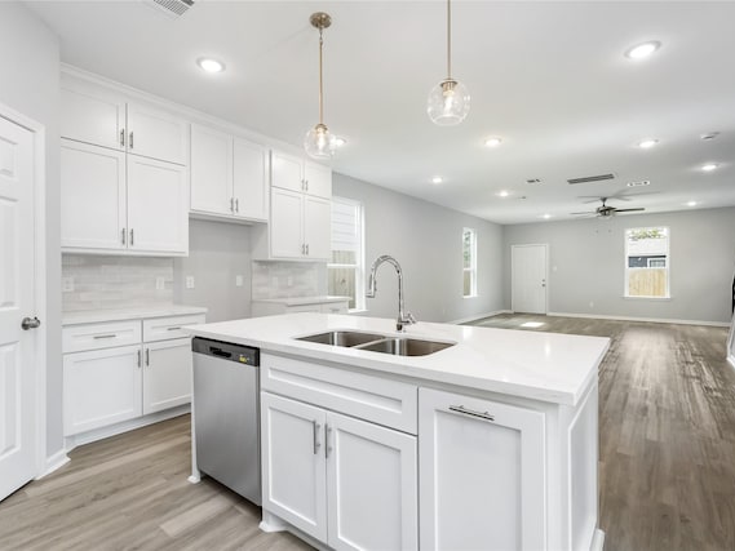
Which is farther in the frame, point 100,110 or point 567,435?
point 100,110

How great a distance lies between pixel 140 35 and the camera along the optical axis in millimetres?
2335

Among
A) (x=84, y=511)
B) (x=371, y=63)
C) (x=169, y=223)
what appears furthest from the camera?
(x=169, y=223)

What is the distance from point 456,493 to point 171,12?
2679mm

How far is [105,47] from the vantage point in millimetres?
2437

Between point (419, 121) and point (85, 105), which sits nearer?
point (85, 105)

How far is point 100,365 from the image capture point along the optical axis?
268 centimetres

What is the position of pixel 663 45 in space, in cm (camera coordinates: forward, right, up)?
(247, 185, 144)

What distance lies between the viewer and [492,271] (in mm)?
10512

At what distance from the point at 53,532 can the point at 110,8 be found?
2670 mm

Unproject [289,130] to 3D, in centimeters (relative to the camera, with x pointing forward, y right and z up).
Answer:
(389, -78, 145)

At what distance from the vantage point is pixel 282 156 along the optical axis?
164 inches

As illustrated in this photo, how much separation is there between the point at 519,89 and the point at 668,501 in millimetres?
2822

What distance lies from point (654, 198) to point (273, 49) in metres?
7.64

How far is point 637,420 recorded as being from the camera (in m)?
3.20

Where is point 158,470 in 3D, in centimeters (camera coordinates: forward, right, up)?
(233, -127, -118)

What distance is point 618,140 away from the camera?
418 centimetres

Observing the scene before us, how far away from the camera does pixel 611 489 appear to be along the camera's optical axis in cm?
219

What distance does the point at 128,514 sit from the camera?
1.91 metres

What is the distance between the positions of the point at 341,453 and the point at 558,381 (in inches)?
33.4

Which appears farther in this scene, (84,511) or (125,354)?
(125,354)

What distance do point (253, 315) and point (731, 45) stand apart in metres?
4.40

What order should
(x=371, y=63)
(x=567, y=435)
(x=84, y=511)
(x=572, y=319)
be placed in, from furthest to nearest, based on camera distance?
1. (x=572, y=319)
2. (x=371, y=63)
3. (x=84, y=511)
4. (x=567, y=435)
